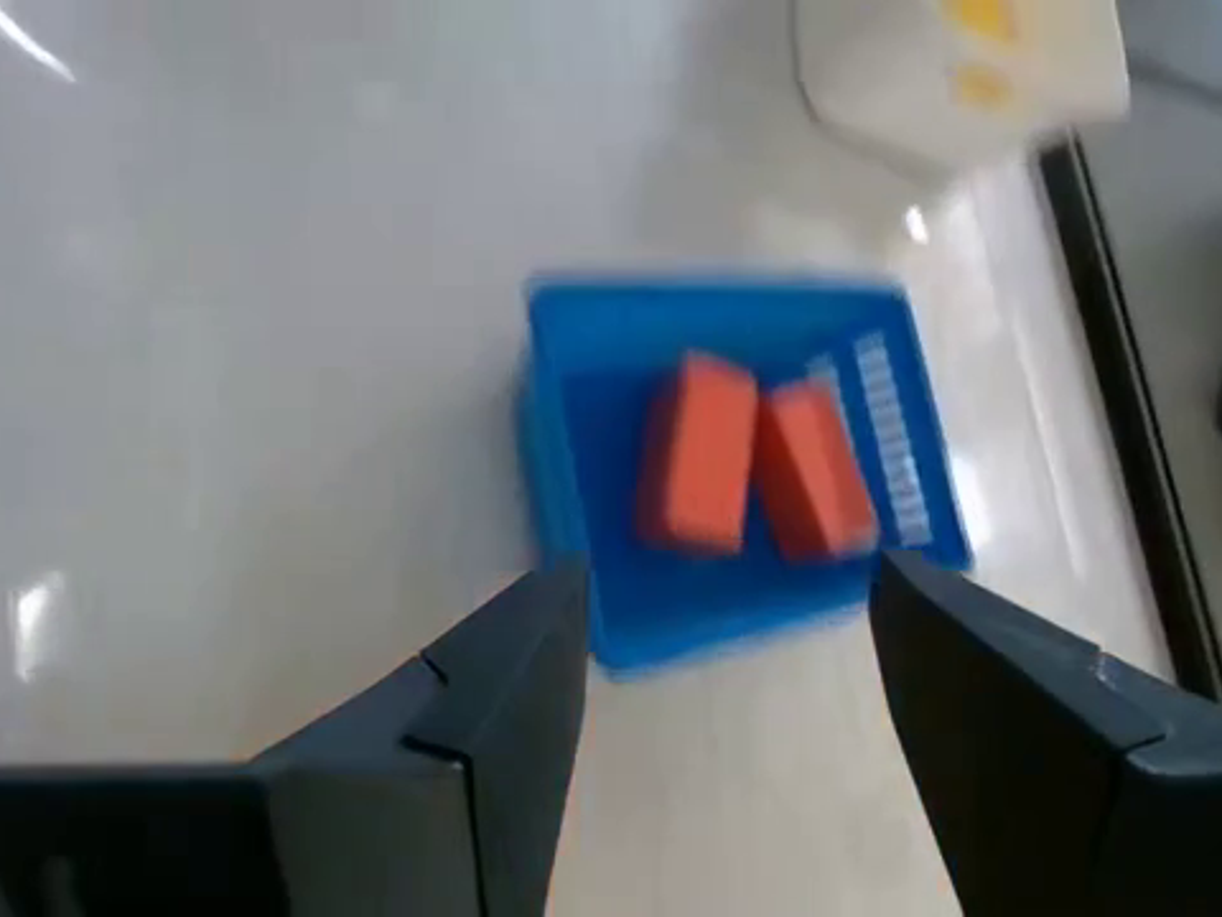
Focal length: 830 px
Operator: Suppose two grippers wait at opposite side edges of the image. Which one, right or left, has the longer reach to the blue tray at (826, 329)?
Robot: left
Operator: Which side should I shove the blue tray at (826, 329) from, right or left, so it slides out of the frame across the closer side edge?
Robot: left
